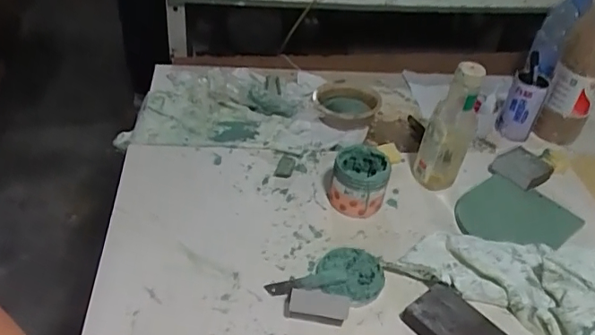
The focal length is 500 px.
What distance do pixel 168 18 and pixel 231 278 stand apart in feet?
3.42

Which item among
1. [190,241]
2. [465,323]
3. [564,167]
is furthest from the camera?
[564,167]

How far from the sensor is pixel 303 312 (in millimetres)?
585

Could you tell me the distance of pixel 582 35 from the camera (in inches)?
33.62

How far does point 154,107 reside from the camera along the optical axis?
928 millimetres

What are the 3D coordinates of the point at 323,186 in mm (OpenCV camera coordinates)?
(39, 30, 774)

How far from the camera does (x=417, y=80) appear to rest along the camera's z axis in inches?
40.96

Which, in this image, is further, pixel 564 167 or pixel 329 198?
pixel 564 167

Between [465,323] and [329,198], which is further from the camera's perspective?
[329,198]

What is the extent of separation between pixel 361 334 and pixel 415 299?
0.08m

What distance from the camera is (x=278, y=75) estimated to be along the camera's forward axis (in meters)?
1.04

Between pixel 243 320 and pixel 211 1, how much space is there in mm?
907

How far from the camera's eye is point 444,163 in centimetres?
79.3

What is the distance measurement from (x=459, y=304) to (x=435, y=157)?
23.6cm

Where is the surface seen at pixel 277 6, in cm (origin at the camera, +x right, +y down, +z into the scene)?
(-5.2, -41.1, 128.1)

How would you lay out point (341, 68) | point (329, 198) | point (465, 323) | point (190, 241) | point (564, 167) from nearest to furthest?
point (465, 323), point (190, 241), point (329, 198), point (564, 167), point (341, 68)

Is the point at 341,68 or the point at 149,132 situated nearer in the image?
the point at 149,132

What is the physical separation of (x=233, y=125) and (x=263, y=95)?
78 millimetres

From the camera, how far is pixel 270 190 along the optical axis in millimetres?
736

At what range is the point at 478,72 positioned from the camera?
2.237 ft

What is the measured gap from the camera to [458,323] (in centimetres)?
57.6

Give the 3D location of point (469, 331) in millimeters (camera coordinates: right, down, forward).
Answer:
(195, 186, 566)

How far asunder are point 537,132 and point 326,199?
462mm
